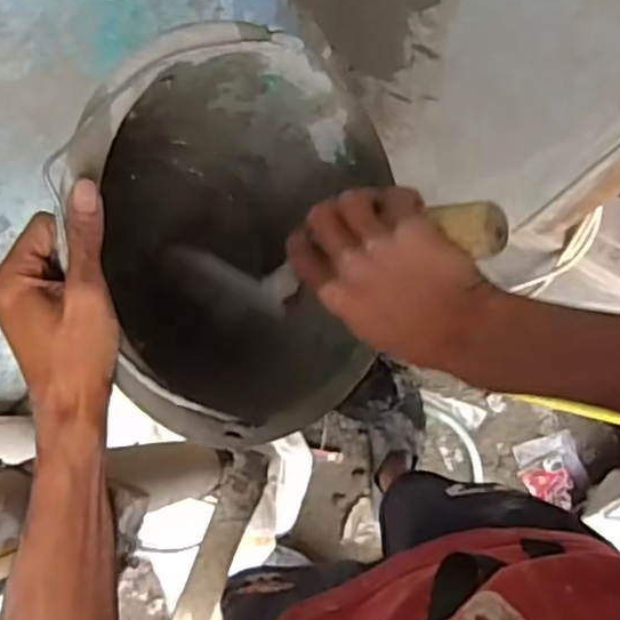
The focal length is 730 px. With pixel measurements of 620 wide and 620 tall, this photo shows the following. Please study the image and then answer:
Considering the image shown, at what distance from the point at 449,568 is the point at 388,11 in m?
0.498

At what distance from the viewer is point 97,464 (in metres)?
0.369

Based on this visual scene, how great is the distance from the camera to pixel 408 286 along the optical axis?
394 mm

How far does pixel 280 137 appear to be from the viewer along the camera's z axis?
21.48 inches

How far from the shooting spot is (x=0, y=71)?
58.1 cm

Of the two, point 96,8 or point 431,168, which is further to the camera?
point 431,168

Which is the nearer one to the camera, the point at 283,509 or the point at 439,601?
the point at 439,601

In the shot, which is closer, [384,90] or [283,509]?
[384,90]

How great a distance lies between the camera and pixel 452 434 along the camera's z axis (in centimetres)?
135.9

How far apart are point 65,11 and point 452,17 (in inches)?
13.47

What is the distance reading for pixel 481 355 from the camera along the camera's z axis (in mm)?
388

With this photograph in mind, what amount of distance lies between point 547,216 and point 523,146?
0.444 ft

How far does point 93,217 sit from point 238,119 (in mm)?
203

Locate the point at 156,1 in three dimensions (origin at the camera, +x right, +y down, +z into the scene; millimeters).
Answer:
(-158, -317, 715)

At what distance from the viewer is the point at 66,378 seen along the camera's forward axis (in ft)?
1.170

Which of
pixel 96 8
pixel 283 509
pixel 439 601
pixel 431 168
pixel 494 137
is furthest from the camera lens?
pixel 283 509

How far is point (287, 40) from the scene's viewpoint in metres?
0.469

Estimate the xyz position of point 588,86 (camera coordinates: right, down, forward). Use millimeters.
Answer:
(237, -195, 642)

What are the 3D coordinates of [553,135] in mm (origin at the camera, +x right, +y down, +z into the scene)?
(235, -173, 729)

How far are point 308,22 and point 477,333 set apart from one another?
0.516 metres

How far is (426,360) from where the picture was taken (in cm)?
40.1

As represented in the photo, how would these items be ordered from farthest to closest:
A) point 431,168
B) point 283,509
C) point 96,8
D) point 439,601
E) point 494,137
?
point 283,509 > point 431,168 > point 494,137 > point 96,8 > point 439,601

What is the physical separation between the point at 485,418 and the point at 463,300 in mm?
1024
